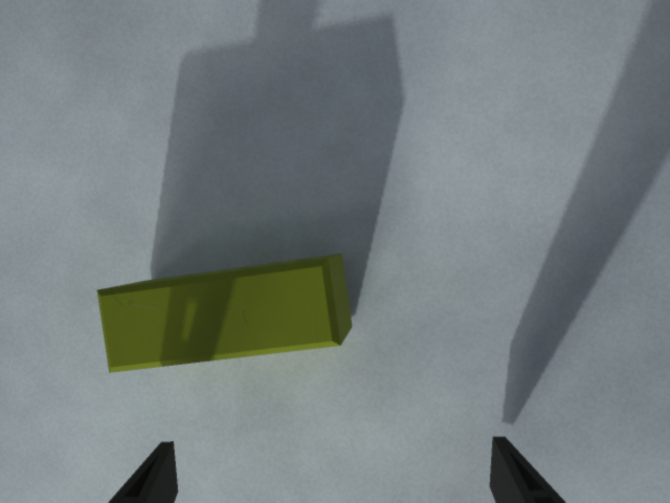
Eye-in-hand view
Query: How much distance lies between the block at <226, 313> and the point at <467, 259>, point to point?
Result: 2.3 inches.
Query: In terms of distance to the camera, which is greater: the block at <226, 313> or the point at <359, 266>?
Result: The point at <359, 266>.
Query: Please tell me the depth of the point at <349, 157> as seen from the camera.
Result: 5.7 inches.
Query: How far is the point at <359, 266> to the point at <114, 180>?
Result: 2.6 inches.
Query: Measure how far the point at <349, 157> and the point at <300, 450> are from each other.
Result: 2.8 inches.
